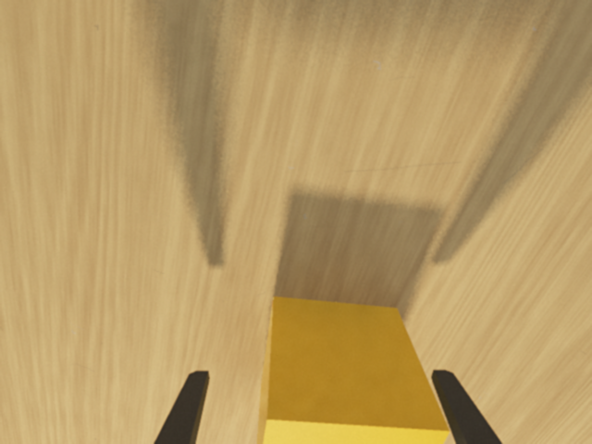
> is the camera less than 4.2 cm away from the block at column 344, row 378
no
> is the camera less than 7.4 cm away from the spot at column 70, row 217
no
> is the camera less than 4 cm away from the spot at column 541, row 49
no
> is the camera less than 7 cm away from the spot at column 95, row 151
no
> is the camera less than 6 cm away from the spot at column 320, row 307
no
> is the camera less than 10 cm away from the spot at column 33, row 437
no
